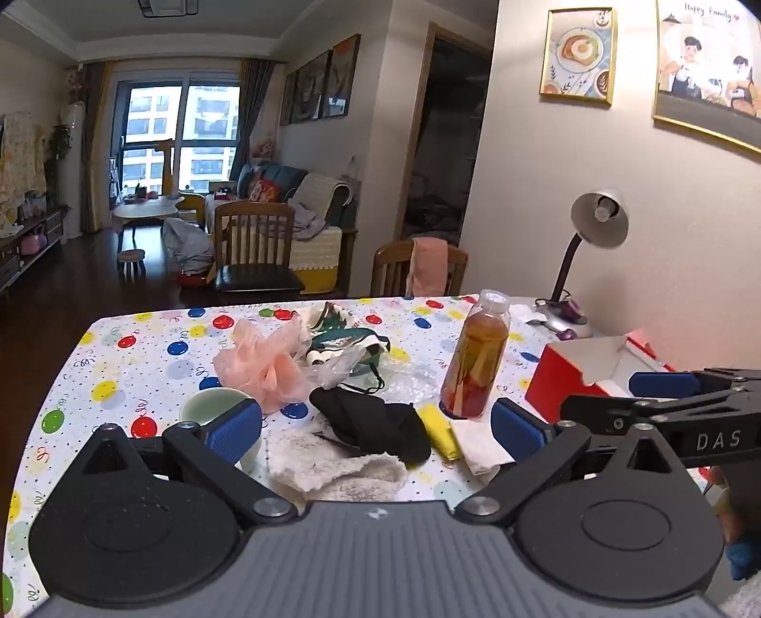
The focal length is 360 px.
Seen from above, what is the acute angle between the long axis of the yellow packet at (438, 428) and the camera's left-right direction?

Around 66°.

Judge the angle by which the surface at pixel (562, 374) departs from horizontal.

Around 88°.

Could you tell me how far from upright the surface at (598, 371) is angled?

Around 4°.

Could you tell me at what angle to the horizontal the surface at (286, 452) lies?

Around 12°.

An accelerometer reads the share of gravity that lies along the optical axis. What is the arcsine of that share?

Around 24°.

